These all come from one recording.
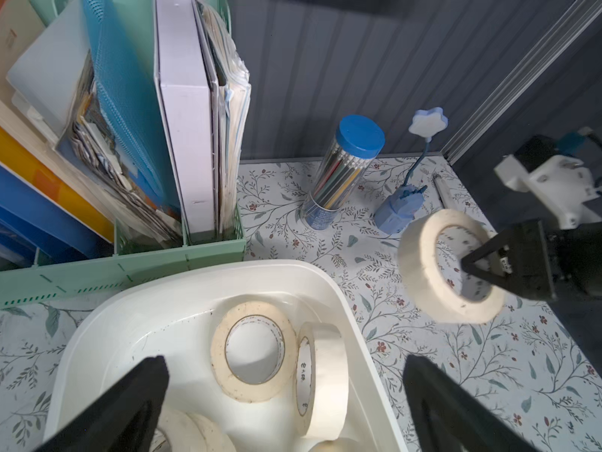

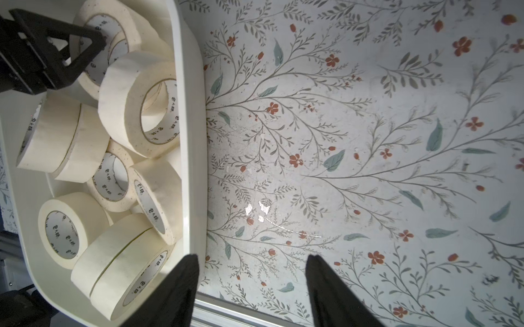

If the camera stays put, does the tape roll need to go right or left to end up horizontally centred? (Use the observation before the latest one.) left
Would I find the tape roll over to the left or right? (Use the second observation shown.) left
